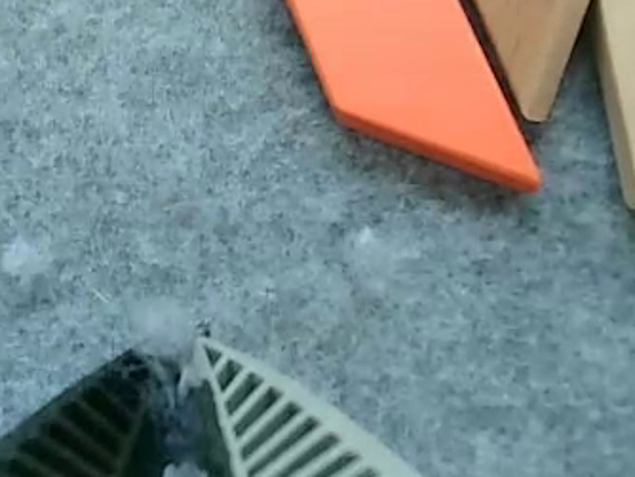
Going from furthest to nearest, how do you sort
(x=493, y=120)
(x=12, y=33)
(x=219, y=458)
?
(x=12, y=33)
(x=493, y=120)
(x=219, y=458)

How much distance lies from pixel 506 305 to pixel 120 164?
0.235 ft

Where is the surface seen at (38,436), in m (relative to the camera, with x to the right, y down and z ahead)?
(-0.035, 0.025, 0.106)

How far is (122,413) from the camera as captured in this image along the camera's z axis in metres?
0.115

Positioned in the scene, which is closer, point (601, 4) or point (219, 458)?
point (219, 458)

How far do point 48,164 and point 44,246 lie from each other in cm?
1.6

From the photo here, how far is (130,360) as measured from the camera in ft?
0.424

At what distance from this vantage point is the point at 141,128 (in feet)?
0.510

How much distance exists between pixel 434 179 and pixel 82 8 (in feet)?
0.243

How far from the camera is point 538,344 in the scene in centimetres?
14.3

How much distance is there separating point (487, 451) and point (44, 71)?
104 millimetres

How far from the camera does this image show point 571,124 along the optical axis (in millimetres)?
149

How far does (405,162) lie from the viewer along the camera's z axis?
5.90 inches

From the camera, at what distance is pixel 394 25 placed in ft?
0.474

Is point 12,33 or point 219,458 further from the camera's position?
point 12,33

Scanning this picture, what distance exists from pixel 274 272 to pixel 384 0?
4.9 cm

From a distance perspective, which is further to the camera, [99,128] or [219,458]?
[99,128]

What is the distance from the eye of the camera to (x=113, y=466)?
0.341ft

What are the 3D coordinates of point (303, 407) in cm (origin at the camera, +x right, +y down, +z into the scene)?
(-0.2, 2.2, 11.0)

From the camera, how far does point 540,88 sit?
0.467ft

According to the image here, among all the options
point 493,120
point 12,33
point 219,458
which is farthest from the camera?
point 12,33

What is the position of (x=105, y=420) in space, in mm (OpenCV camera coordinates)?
(-28, 24, 113)

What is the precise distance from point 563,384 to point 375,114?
0.052m
